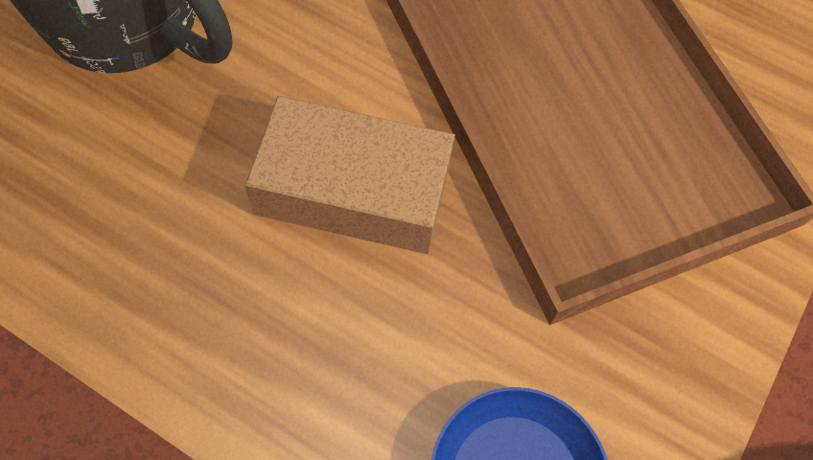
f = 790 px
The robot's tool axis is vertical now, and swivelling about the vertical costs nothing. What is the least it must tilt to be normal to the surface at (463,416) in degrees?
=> about 55 degrees
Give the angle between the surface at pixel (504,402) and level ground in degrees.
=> about 53 degrees
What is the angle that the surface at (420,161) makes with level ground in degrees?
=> about 0 degrees
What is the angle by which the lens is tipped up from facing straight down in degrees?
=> about 25 degrees
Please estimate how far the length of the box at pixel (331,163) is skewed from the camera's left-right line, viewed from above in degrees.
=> about 13 degrees
